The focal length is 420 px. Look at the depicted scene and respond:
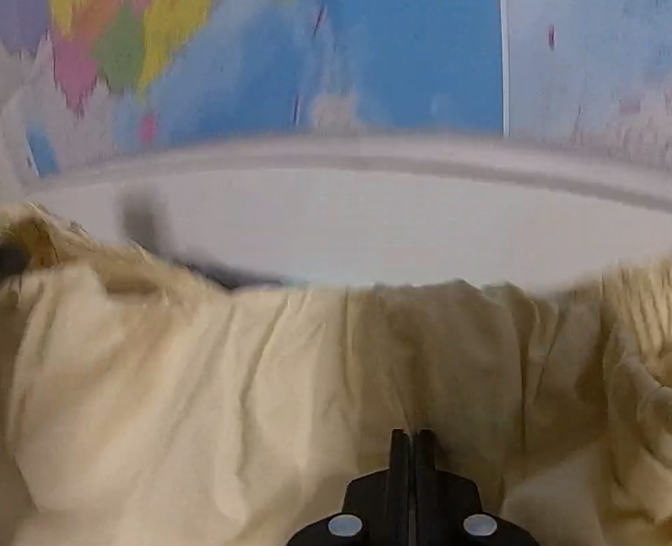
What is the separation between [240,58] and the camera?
229mm

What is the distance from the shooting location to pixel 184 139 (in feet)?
0.964

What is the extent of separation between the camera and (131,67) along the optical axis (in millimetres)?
283

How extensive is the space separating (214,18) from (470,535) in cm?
28.4

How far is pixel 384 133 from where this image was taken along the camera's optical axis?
0.210 metres

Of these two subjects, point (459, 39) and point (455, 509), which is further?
point (459, 39)

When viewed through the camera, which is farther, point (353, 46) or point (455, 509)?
point (353, 46)

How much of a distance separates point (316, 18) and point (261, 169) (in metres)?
0.107

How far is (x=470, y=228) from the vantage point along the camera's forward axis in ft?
0.693

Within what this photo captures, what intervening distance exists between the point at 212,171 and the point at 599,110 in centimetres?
25.0

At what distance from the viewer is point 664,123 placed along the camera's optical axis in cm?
12.9

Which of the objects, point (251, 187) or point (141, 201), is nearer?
point (251, 187)

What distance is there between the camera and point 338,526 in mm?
71

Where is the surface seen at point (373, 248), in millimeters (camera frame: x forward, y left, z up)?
(253, -22, 15)

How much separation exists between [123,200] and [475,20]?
1.197 ft

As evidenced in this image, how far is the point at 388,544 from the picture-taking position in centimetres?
6.8

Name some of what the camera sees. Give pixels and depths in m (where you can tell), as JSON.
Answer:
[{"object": "wall map", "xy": [405, 35], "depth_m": 0.175}, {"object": "cream garment", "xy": [201, 416]}]

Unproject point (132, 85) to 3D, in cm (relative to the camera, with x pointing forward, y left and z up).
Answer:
(29.4, 17.2, 16.0)
